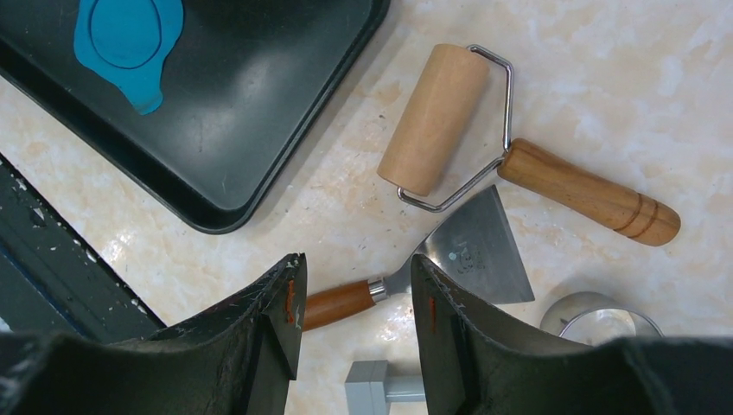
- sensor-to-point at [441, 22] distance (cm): 26.6
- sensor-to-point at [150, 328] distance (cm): 33.2
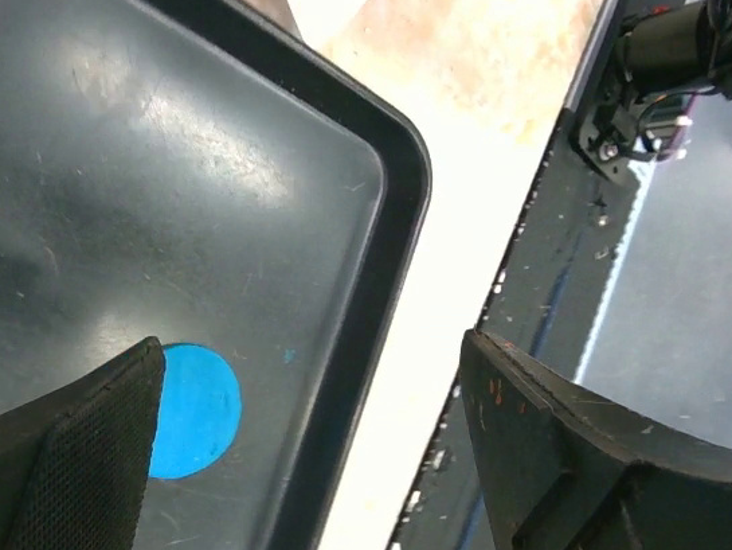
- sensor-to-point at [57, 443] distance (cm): 7.9
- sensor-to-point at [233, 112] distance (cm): 27.9
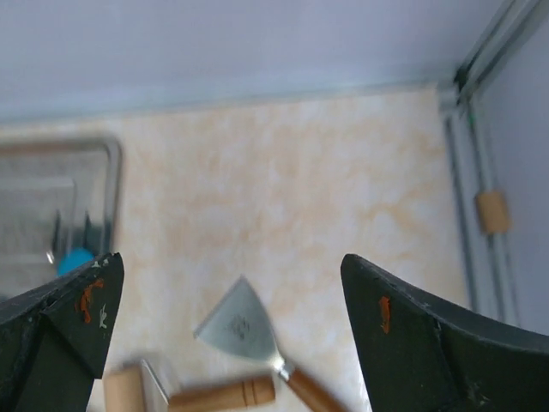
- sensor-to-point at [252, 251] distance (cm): 44.7
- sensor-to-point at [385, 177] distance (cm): 45.4
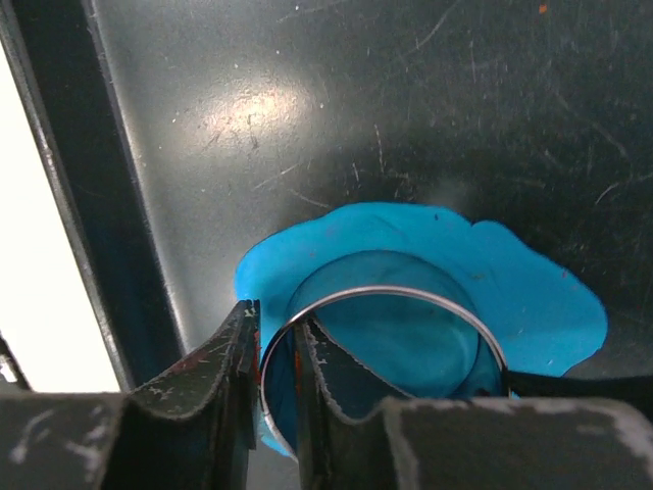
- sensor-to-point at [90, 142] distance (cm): 14.4
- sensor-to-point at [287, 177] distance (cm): 14.2
